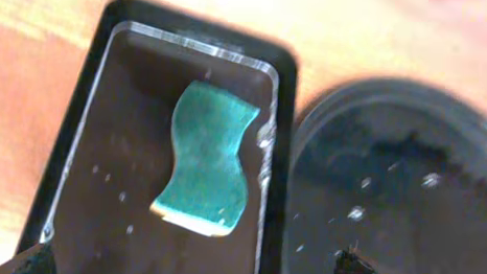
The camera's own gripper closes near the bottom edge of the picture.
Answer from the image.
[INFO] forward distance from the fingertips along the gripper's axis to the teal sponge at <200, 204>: 14.8 centimeters
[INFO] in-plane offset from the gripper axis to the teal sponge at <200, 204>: 0.3 centimeters right, 8.8 centimeters down
